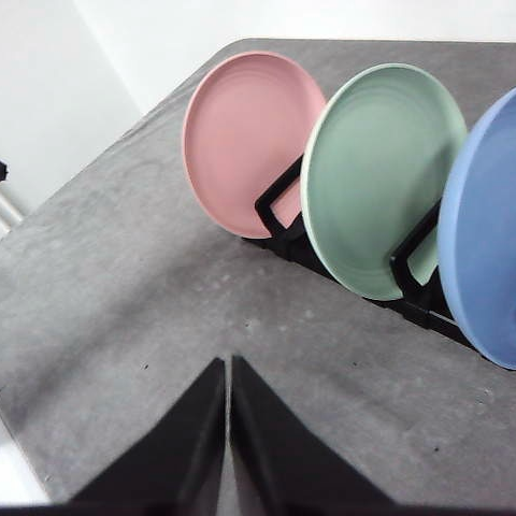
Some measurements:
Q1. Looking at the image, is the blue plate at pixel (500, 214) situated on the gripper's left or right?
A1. right

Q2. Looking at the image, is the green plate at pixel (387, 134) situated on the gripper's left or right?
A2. right

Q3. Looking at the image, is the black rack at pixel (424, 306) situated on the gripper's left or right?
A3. right

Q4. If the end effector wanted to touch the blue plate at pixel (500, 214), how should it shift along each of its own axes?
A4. right by 19.6 cm, down by 2.6 cm, forward by 23.2 cm

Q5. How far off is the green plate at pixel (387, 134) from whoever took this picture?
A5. 43.1 cm

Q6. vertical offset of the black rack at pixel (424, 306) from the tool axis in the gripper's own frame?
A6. down by 12.2 cm

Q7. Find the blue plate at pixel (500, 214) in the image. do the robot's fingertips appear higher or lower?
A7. lower

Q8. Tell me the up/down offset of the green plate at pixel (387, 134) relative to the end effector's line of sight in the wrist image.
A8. up by 1.7 cm

